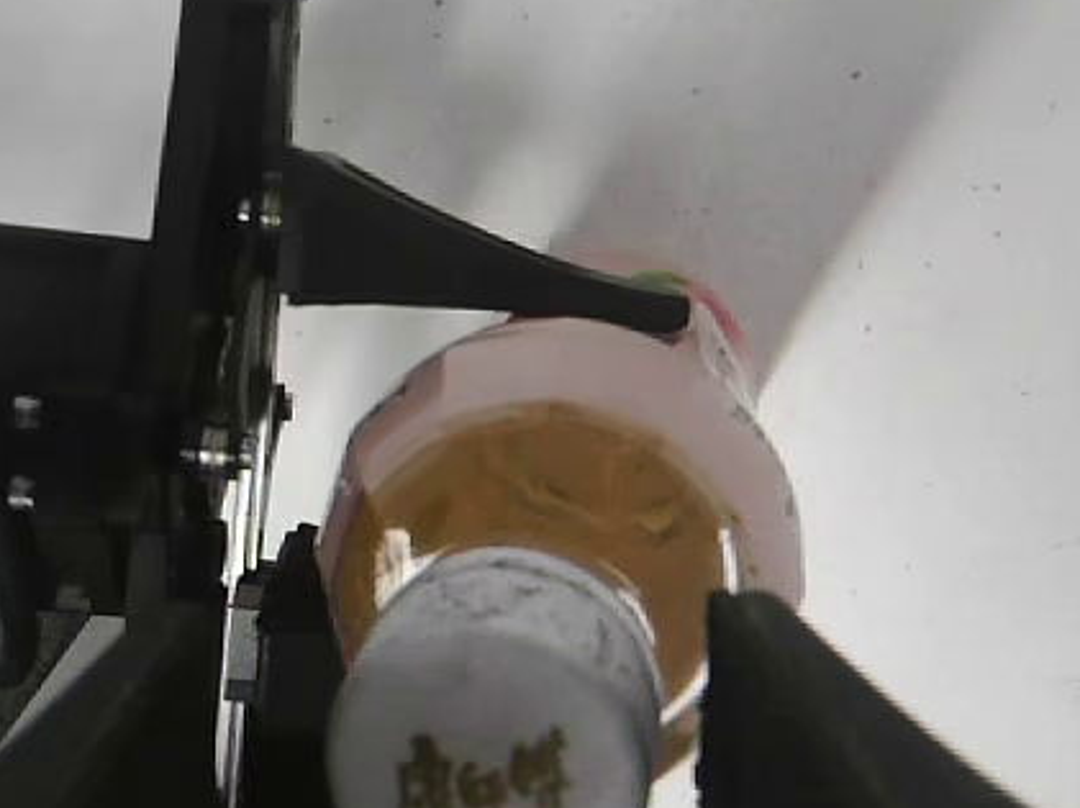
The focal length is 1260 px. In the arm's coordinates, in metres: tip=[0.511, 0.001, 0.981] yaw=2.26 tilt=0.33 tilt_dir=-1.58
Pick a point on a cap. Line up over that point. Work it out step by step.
Cap: at (493, 745)
Going straight down, the gripper lands at: (461, 691)
Error right in the image ≈ 0.006 m
Error up in the image ≈ 0.003 m
Image right, in the arm's axes = (cos(yaw), sin(yaw)) = (cos(2.26), sin(2.26)) = (-0.636, 0.772)
Image up, in the arm's axes = (-sin(yaw), cos(yaw)) = (-0.772, -0.636)
Move = error right × image right + error up × image up = 0.006 × (-0.636, 0.772) + 0.003 × (-0.772, -0.636) = (-0.006, 0.003) m
Target = tip + move = (0.511, 0.001) + (-0.006, 0.003) = (0.505, 0.004) m
Length of the move = √((-0.006)² + 0.003²) = 0.007 m
Lined up before moving (within 0.02 m)? 0.007 < 0.02, so yes
